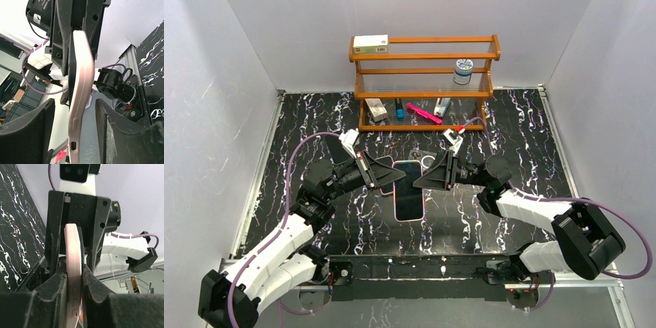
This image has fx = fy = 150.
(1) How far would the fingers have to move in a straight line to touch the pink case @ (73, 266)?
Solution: about 3.5 centimetres
